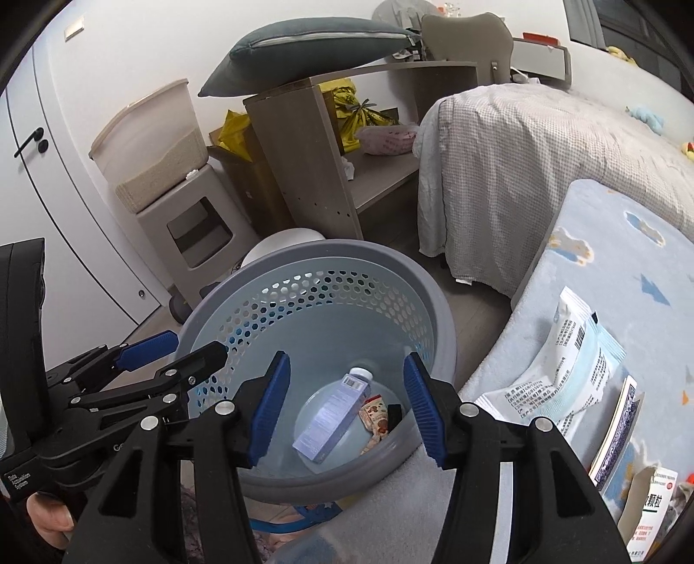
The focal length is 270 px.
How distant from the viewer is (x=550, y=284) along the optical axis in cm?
18.5

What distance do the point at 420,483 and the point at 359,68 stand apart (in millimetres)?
623

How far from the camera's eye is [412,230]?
0.957m

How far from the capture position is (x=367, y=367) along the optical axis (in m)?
0.420

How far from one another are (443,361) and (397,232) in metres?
0.864

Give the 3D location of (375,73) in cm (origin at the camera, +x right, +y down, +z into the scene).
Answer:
(16.5, -126.1, 115.8)

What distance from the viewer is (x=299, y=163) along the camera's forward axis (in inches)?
22.96

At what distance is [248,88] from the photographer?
402 millimetres

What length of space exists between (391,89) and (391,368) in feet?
5.387

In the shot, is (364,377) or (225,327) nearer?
(225,327)

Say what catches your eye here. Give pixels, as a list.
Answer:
- small open medicine box (650, 516)

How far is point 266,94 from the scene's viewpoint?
0.461m

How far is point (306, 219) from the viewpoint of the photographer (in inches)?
30.72

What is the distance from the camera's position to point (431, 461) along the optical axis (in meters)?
0.128

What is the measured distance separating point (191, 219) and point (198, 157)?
361 mm

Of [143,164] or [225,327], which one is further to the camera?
[143,164]

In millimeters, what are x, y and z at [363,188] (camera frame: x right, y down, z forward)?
(41, -263, 652)
